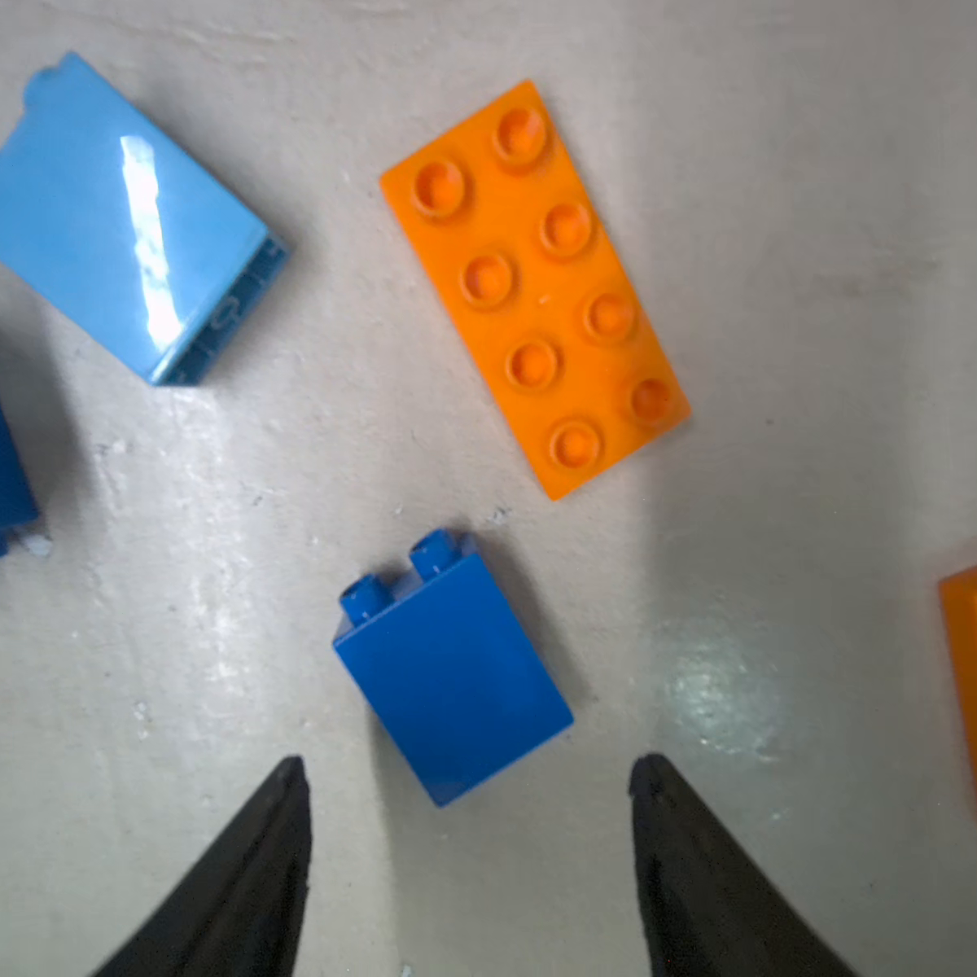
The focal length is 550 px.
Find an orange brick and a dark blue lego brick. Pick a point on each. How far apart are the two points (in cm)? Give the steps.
Orange brick: at (489, 198), depth ~ 9.8 cm
Dark blue lego brick: at (435, 649), depth ~ 10.5 cm
Difference in the image plane ~ 7.8 cm
Depth difference = 10.5 - 9.8 = 0.7 cm
Total distance = sqrt(difference in the image plane**2 + depth difference**2) = sqrt(7.8**2 + 0.7**2) = 7.8 cm
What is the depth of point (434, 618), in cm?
10.4
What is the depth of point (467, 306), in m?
0.100
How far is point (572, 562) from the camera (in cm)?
12.0
